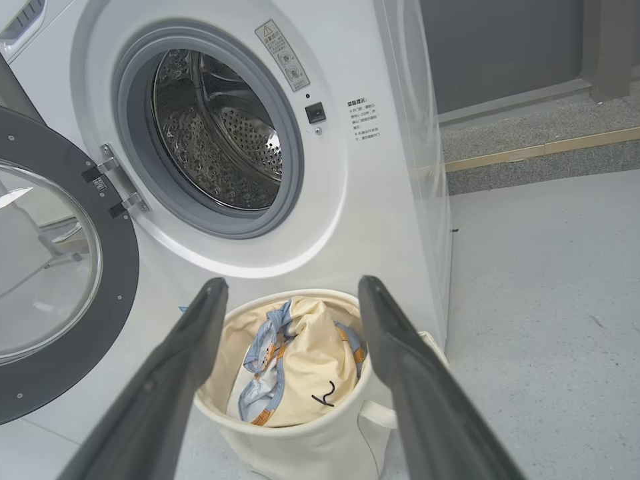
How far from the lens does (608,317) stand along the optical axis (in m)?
0.614

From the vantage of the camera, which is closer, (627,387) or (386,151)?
(386,151)

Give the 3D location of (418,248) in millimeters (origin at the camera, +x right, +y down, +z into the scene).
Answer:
(139, 12, 486)

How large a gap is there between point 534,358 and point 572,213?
478 millimetres

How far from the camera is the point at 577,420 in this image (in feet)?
1.621

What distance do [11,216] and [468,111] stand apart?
1.344m

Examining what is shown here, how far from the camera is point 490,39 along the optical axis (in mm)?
1129

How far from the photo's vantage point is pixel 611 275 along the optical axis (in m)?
0.686

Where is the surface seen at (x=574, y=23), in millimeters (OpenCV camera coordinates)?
(800, -684, 1058)

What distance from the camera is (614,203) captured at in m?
0.858

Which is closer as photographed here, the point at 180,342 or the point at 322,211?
the point at 180,342

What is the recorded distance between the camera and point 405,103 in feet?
1.439

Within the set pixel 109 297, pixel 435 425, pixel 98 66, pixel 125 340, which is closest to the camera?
pixel 435 425

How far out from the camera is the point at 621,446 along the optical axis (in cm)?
45.0

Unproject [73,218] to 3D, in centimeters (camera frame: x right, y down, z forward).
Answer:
(-41.3, -3.6, 51.6)

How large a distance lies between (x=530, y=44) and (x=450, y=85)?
26.4cm

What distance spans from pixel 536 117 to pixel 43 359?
1438 millimetres

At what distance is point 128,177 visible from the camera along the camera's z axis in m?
0.603

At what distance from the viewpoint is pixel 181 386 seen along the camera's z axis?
71 mm

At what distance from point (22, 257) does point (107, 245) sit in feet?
0.423

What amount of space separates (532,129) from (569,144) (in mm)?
138

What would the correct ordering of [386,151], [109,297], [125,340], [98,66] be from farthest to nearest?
[125,340]
[109,297]
[98,66]
[386,151]
